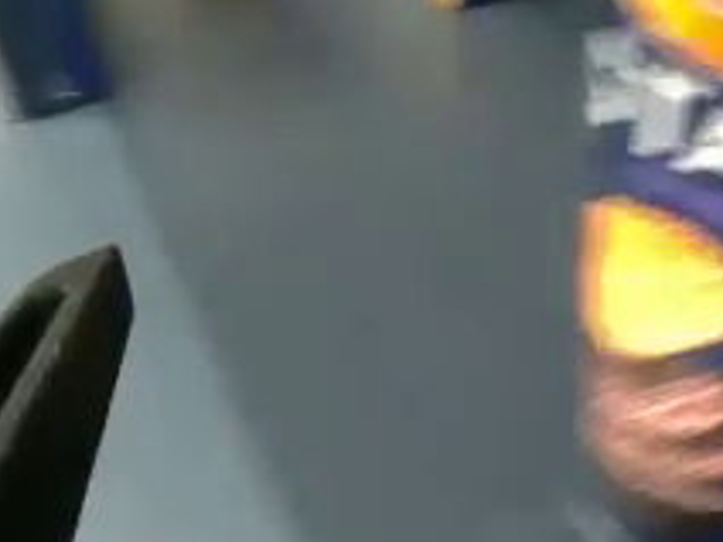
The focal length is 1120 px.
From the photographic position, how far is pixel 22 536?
0.095m

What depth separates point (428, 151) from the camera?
390mm

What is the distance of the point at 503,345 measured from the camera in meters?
0.330

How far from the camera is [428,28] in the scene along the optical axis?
17.16 inches

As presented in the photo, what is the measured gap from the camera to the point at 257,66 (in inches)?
16.80

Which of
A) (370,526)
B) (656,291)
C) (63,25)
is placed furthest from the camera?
(63,25)

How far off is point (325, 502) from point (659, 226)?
0.137m

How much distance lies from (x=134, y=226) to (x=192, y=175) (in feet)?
0.092

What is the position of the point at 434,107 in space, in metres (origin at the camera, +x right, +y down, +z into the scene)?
(0.027, -0.059, 0.406)

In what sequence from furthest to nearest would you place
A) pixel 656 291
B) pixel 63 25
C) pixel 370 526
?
pixel 63 25
pixel 370 526
pixel 656 291

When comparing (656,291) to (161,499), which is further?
(161,499)

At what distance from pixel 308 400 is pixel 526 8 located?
0.641ft

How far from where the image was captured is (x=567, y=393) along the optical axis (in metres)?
0.316

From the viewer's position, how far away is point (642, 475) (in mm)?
250

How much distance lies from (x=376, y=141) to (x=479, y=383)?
0.111 m

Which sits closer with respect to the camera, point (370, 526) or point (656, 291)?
point (656, 291)

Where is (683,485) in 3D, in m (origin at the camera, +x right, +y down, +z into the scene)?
(0.072, 0.048, 0.243)

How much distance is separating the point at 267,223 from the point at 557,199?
0.313 ft

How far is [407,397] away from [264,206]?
0.306 feet

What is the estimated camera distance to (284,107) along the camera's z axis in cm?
41.2

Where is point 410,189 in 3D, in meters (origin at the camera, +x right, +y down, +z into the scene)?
(0.018, -0.027, 0.379)

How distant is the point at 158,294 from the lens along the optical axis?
0.354m

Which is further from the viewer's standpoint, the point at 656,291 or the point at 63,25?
the point at 63,25
